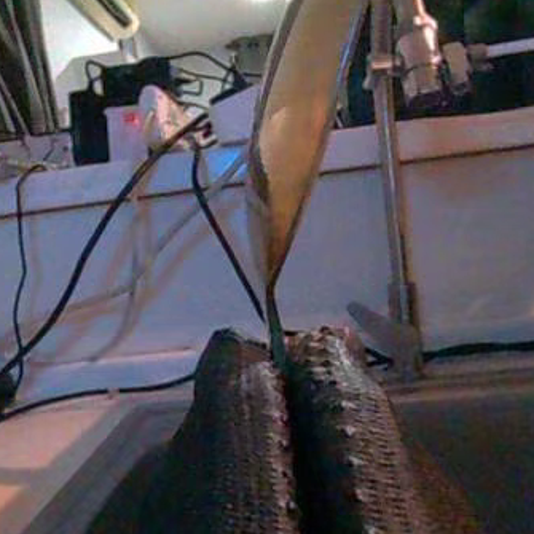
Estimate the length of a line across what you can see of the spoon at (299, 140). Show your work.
True span ≈ 1.2 cm
Endpoints: (254, 129), (325, 146)
Span in the image = sqrt((325 - 254)^2 + (146 - 129)^2) = 73 px
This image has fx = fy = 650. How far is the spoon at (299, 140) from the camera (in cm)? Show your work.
Distance = focal length * true span / span in the image = 650 * 1.2 / 73 = 10.7 cm
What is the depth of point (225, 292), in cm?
62.7
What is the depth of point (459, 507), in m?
0.064
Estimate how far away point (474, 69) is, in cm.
37.2
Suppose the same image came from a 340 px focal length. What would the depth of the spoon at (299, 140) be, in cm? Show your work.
Distance = focal length * true span / span in the image = 340 * 1.2 / 73 = 5.6 cm
